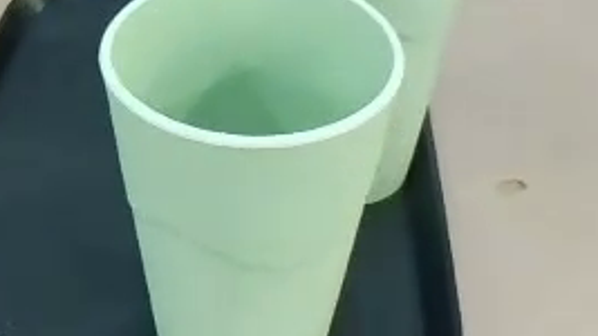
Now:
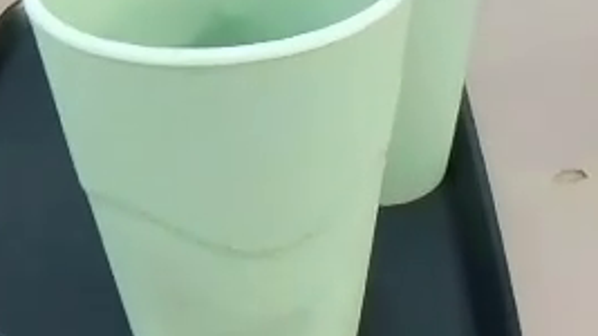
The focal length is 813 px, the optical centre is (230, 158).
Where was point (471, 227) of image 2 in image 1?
[424, 229]
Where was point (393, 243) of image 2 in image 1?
[358, 239]
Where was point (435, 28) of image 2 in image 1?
[406, 68]
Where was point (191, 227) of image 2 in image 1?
[219, 250]
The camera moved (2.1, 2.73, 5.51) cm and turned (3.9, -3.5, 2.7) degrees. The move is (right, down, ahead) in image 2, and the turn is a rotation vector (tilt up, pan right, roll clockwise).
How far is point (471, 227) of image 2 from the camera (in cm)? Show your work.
Same point in image 1: (424, 229)
Lens distortion: too large to triangulate
Estimated depth ≈ 31.7 cm
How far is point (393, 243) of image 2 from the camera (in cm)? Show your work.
Same point in image 1: (358, 239)
Lens distortion: small
Without the rotation = (358, 239) rotated by (-3.9, 3.5, -2.7) degrees = (416, 289)
Parallax in y = 289 - 243 = 46 px
Pixels from centre = 289 - 158 = 131 px
Depth = (focal length * move down - pixels from centre * move ahead) / parallax = (813 * 2.73 - 131 * 5.51) / 46 = (2219.49 - 721.81) / 46 = 1497.68 / 46 = 32.6 cm
